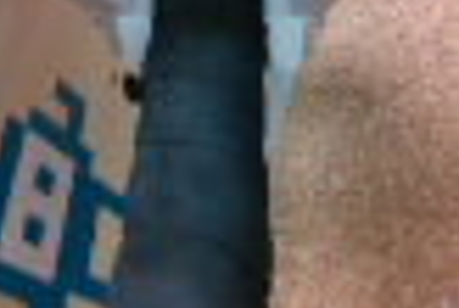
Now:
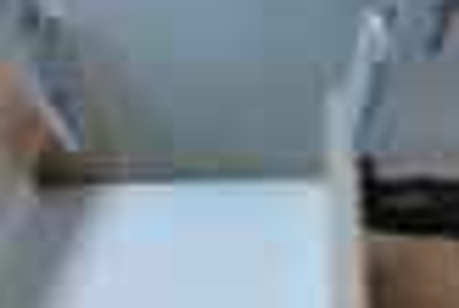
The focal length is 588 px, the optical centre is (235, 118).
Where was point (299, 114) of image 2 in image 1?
out of view
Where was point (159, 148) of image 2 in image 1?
out of view
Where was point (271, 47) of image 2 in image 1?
out of view
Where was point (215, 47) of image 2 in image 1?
out of view
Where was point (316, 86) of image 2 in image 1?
out of view
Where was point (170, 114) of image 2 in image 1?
out of view
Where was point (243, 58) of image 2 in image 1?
out of view
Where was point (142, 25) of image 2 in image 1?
out of view
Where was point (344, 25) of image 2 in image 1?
out of view
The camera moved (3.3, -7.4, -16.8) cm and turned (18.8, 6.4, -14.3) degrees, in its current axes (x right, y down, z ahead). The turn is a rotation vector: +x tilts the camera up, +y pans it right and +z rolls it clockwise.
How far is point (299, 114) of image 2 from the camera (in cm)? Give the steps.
Same point in image 1: out of view, so can't triangulate
Estimated depth ≈ 51.8 cm
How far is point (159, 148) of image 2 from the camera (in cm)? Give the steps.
Same point in image 1: out of view, so can't triangulate
Estimated depth ≈ 55.7 cm
